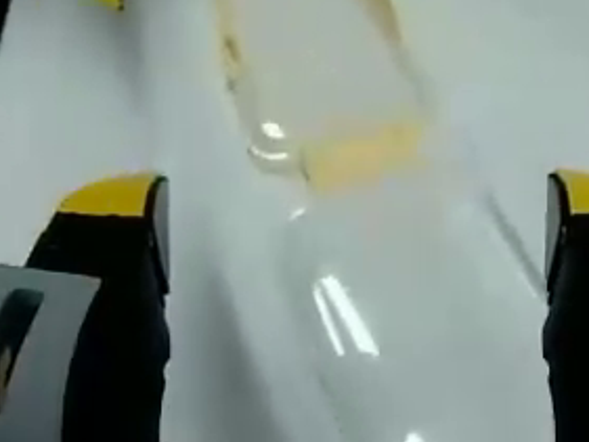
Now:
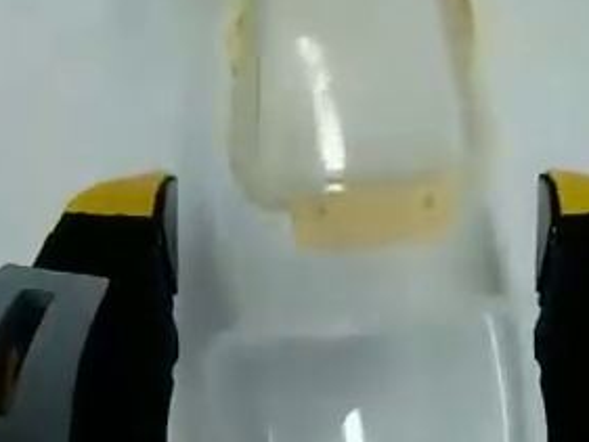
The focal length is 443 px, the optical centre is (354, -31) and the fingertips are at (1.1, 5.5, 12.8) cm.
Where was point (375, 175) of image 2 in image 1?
[354, 137]
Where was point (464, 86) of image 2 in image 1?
[407, 72]
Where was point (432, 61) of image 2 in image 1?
[376, 55]
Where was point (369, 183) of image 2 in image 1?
[352, 143]
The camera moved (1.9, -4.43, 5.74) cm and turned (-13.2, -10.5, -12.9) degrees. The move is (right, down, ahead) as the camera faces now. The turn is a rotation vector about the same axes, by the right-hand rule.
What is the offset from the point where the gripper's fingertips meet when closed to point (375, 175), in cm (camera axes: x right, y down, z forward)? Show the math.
Same point in image 1: (354, 137)
Lens distortion: significant, but it mostly cancels in the depth
Corrected for the turn = (354, 137) rotated by (13.2, 10.5, 12.9) degrees = (408, 34)
Disparity in y = 34 − 175 = -141 px
Pixels from centre = 34 − (-31) = 65 px
Depth = (focal length × move down − pixels from centre × move ahead) / disparity = (443 × (-4.43) − 65 × 5.74) / (-141) = (-1962.49 − 373.1) / (-141) = -2335.59 / (-141) = 16.6 cm
Right of the camera ≈ 0.8 cm
Down from the camera ≈ 8.4 cm
Offset = (right, down, depth) − fingertips = (0.8, 8.4, 16.6) − (1.1, 5.5, 12.8) = (-0.3, 2.9, 3.8) cm
Between the fingers? no
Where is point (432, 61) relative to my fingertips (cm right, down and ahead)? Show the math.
Same point in image 1: (376, 55)
Lens distortion: small
Corrected for the turn = (376, 55) rotated by (13.2, 10.5, 12.9) degrees = (449, -35)
Disparity in y = -35 − 61 = -96 px
Pixels from centre = -35 − (-31) = -4 px
Depth = (focal length × move down − pixels from centre × move ahead) / disparity = (443 × (-4.43) − (-4) × 5.74) / (-96) = (-1962.49 − (-22.96)) / (-96) = -1939.53 / (-96) = 20.2 cm
Right of the camera ≈ 3.7 cm
Down from the camera ≈ 4.3 cm
Offset = (right, down, depth) − fingertips = (3.7, 4.3, 20.2) − (1.1, 5.5, 12.8) = (2.6, -1.2, 7.4) cm
Between the fingers? no
